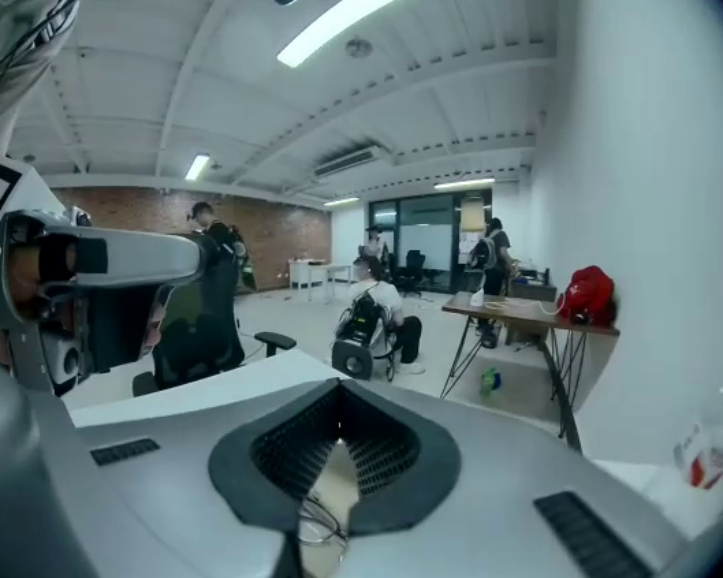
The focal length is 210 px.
* **range to pixel column 178, row 298 (centimetres):** 74
* **range to pixel column 424, row 320 (centimetres):** 315
* **range to pixel column 421, row 167 (centimetres):** 389
* **range to pixel column 412, row 261 (centimetres):** 507
* **range to pixel column 417, row 372 (centimetres):** 177
* **range to pixel column 182, row 346 (centimetres):** 74
